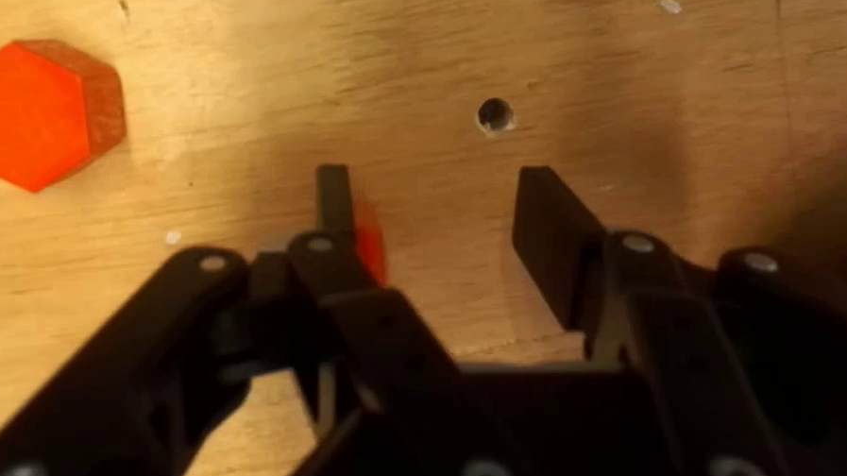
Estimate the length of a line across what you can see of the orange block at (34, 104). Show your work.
Physical size ≈ 3.6 cm
Endpoints: (4, 46), (71, 173)
Apparent size = √((71 − 4)² + (173 − 46)²) = 144 px
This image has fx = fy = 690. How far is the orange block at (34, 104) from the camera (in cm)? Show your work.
Distance = focal length × physical size ÷ apparent size = 690 × 3.6 ÷ 144 = 17.2 cm
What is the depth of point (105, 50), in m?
0.202
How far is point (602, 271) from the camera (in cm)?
12.9
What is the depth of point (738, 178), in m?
0.199
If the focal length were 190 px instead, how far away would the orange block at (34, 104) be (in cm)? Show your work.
Distance = focal length × physical size ÷ apparent size = 190 × 3.6 ÷ 144 = 4.8 cm
